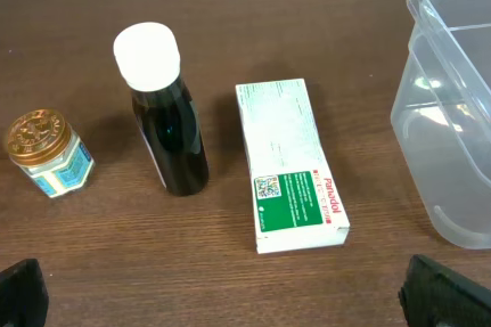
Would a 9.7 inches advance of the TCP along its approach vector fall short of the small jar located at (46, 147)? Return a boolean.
False
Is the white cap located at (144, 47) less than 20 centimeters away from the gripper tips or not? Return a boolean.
True
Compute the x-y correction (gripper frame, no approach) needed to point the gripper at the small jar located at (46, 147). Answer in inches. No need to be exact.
4 inches to the left and 1 inch down.
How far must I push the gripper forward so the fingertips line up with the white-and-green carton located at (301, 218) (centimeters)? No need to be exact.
Around 9 centimeters.
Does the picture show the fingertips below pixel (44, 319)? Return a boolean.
False.
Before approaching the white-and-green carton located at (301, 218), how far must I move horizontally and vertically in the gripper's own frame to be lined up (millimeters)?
40 millimeters to the right and 52 millimeters down.
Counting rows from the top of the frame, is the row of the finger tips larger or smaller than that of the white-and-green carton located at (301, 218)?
The row number is larger for the finger tips.
